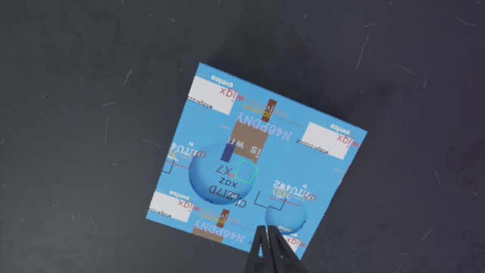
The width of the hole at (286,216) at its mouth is 1.3 inches.
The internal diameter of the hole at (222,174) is 2.0 inches.
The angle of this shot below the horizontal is 76 deg.
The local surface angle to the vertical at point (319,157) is 90 deg.
